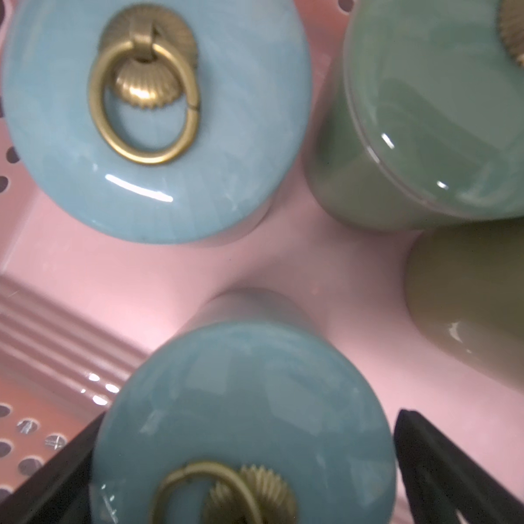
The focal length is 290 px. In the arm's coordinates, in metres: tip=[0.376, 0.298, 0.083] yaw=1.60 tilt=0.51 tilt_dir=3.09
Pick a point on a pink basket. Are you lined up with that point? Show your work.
Pink basket: pixel (5, 353)
Where the gripper would land: (260, 426)
Gap right in the image ~ -0.135 m
Gap up in the image ~ 0.004 m
Image right, in the arm's axes = (cos(yaw), sin(yaw)) = (cos(1.60), sin(1.60)) = (-0.029, 1.000)
Image up, in the arm's axes = (-sin(yaw), cos(yaw)) = (-1.000, -0.029)
Move = gap right * image right + gap up * image up = -0.135 * (-0.029, 1.000) + 0.004 * (-1.000, -0.029) = (0.000, -0.135) m
New position = tip + move = (0.376, 0.298) + (0.000, -0.135) = (0.376, 0.163) m
Length of the move = sqrt(0.000**2 + (-0.135)**2) = 0.135 m
Lined up (within 0.02 m)? 0.135 >= 0.02, so no
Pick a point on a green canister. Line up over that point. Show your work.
Green canister: pixel (477, 106)
Where the gripper would land: (260, 426)
Gap right in the image ~ 0.050 m
Gap up in the image ~ 0.085 m
Image right, in the arm's axes = (cos(yaw), sin(yaw)) = (cos(1.60), sin(1.60)) = (-0.029, 1.000)
Image up, in the arm's axes = (-sin(yaw), cos(yaw)) = (-1.000, -0.029)
Move = gap right * image right + gap up * image up = 0.050 * (-0.029, 1.000) + 0.085 * (-1.000, -0.029) = (-0.086, 0.048) m
New position = tip + move = (0.376, 0.298) + (-0.086, 0.048) = (0.290, 0.346) m
Length of the move = sqrt((-0.086)**2 + 0.048**2) = 0.098 m
Lined up already (within 0.02 m)? 0.098 >= 0.02, so no
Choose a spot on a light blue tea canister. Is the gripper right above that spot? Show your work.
Light blue tea canister: pixel (156, 99)
Where the gripper would land: (260, 426)
Gap right in the image ~ -0.026 m
Gap up in the image ~ 0.082 m
Image right, in the arm's axes = (cos(yaw), sin(yaw)) = (cos(1.60), sin(1.60)) = (-0.029, 1.000)
Image up, in the arm's axes = (-sin(yaw), cos(yaw)) = (-1.000, -0.029)
Move = gap right * image right + gap up * image up = -0.026 * (-0.029, 1.000) + 0.082 * (-1.000, -0.029) = (-0.081, -0.028) m
New position = tip + move = (0.376, 0.298) + (-0.081, -0.028) = (0.295, 0.270) m
Length of the move = sqrt((-0.081)**2 + (-0.028)**2) = 0.086 m
Lined up (within 0.02 m)? 0.086 >= 0.02, so no
